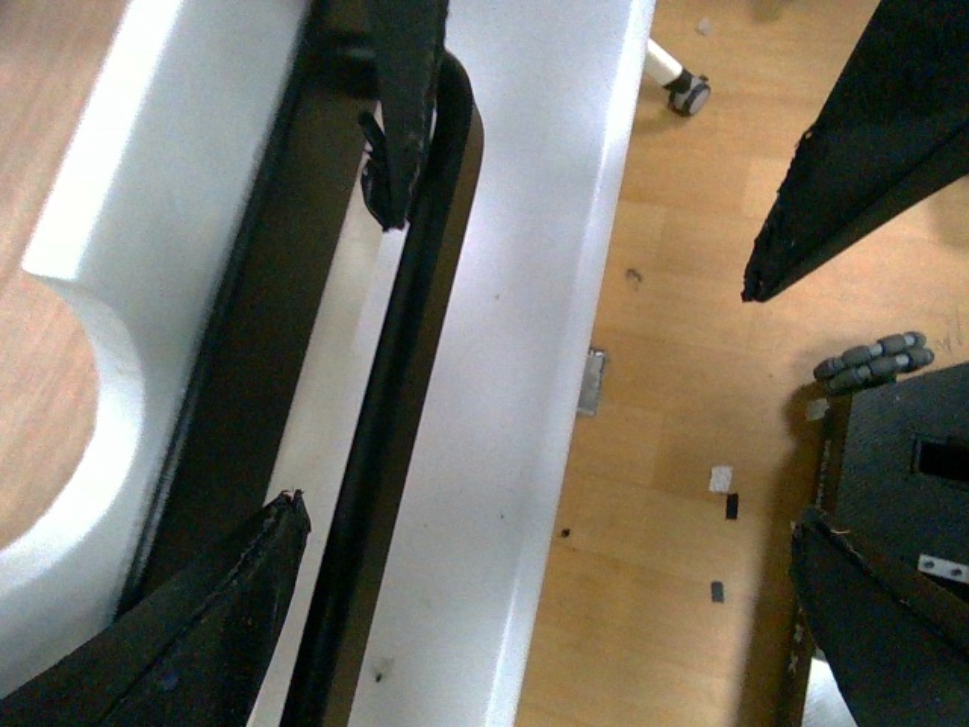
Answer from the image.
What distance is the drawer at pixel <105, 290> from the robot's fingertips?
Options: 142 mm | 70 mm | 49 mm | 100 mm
70 mm
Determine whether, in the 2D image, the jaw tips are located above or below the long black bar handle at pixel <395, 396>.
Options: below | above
below
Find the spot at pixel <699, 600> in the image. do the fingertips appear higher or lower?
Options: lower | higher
higher
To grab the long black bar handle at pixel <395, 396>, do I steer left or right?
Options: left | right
left
